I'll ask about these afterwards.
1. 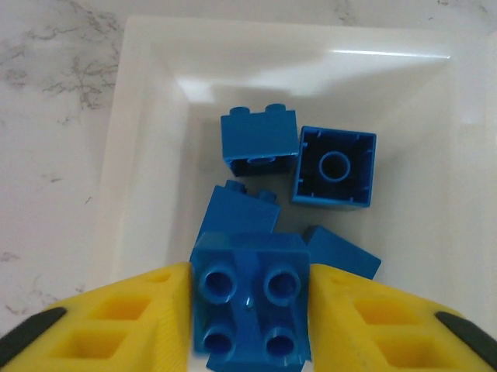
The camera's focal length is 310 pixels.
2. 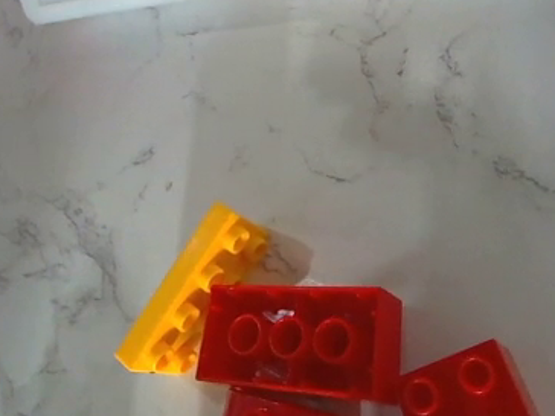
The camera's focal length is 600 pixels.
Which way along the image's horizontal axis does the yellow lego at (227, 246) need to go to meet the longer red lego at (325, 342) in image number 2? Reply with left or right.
right

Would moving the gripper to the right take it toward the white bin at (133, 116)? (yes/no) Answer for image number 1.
No.

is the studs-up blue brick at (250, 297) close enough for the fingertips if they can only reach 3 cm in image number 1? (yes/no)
Yes.

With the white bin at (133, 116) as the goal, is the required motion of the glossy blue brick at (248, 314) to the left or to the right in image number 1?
left

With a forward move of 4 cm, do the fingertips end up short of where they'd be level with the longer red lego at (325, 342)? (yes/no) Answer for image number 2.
Yes.

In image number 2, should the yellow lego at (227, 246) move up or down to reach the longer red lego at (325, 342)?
down

